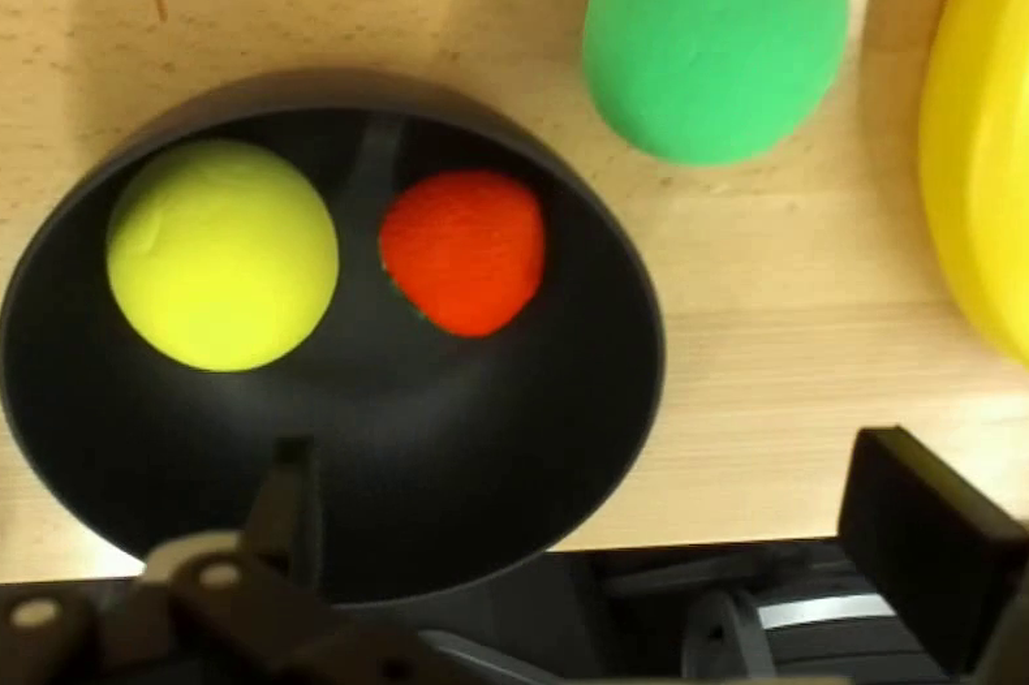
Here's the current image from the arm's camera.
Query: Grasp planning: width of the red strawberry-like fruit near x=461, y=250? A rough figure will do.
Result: Approximately 4cm.
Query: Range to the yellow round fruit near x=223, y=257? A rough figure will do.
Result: Approximately 23cm.
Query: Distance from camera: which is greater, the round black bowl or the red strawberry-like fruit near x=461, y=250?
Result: The round black bowl.
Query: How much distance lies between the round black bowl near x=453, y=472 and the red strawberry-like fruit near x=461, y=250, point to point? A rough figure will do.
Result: Approximately 9cm.
